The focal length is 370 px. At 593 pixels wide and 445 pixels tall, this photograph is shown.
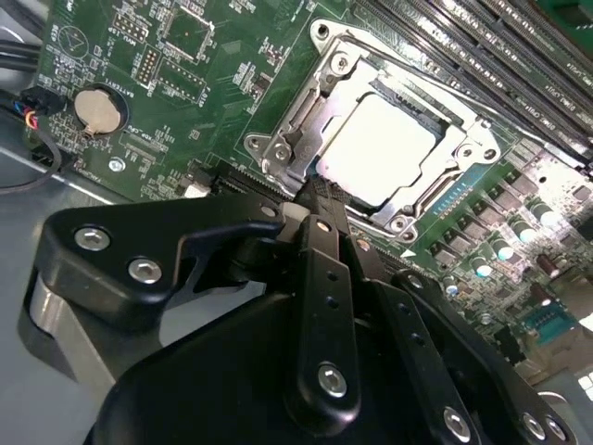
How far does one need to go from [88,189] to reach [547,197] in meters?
0.229

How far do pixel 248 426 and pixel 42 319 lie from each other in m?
0.047

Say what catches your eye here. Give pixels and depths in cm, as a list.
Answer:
- cpu cover [298, 109]: 15.7 cm

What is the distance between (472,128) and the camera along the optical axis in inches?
6.36

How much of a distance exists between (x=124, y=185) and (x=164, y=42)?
75mm

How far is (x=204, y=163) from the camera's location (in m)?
0.178

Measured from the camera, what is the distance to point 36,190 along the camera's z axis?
166 mm

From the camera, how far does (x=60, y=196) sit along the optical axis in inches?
6.78

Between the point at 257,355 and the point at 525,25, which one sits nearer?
the point at 257,355

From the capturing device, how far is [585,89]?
0.487 feet

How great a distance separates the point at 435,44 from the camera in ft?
0.471

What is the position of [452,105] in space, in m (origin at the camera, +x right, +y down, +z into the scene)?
(0.067, -0.049, 0.156)

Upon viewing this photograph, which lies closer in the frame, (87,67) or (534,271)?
(87,67)

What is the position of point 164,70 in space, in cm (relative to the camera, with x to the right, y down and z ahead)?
(-5.5, -6.4, 15.5)

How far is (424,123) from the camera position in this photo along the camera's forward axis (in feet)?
0.519

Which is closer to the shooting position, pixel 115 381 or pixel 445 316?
pixel 115 381

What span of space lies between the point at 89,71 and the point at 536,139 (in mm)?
198

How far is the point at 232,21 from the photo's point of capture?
14.4 cm
